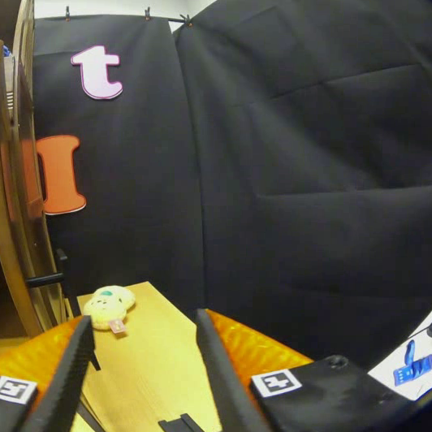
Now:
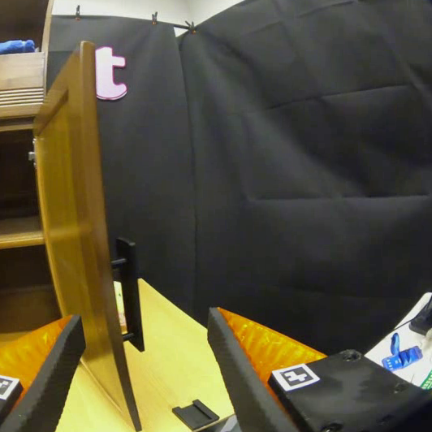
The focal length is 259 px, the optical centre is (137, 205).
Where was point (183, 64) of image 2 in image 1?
[181, 58]
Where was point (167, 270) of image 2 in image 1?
[174, 273]
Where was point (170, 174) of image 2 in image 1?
[174, 173]
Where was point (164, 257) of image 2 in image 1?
[171, 258]
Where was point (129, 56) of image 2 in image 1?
[123, 53]
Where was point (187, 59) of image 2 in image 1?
[184, 53]
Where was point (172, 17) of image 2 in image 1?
[167, 11]
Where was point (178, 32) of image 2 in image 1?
[173, 26]
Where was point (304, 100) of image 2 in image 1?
[306, 86]
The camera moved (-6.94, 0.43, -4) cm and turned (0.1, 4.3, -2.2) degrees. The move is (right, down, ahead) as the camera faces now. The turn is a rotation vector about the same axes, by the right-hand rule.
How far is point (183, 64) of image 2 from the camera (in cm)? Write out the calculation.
In image 1: (181, 58)
Lens distortion: too large to triangulate
Depth by eye ≈ 122.0 cm
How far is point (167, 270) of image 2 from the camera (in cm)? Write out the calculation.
In image 1: (174, 273)
Lens distortion: too large to triangulate
Depth by eye ≈ 125.8 cm
